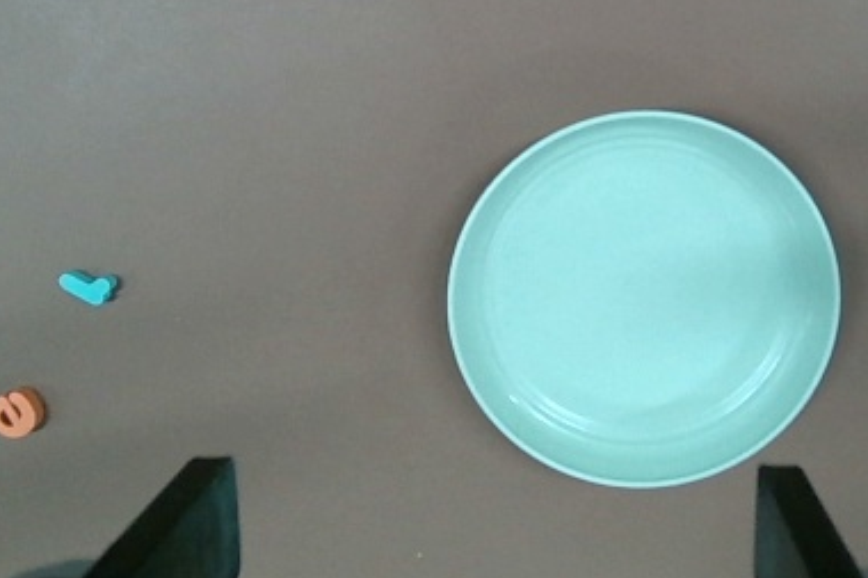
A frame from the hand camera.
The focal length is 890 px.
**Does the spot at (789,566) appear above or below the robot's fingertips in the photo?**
below

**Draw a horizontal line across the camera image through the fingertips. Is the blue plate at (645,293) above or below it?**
above

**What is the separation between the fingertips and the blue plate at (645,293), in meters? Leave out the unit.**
0.305

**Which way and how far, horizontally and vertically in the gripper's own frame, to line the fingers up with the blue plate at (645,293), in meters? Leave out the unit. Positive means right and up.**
0.057, -0.044

